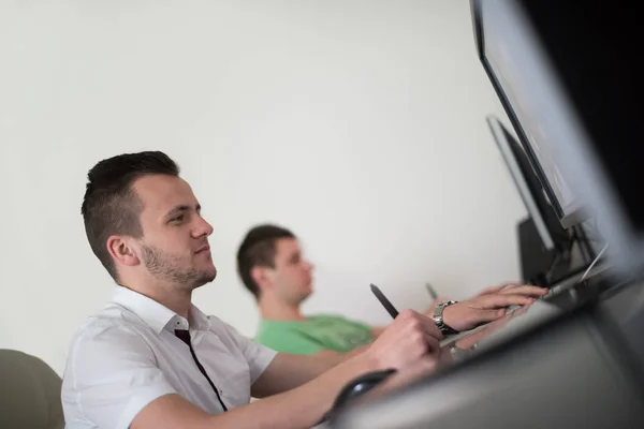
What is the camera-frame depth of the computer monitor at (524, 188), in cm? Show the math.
Edge pixels: (493, 115), (561, 249)
Physical size across the line of sight: about 36.5 cm
Apparent size = sqrt((561 - 493)^2 + (249 - 115)^2) = 150 px
Focal length: about 640 px
Distance = focal length * physical size / apparent size = 640 * 36.5 / 150 = 155.7 cm
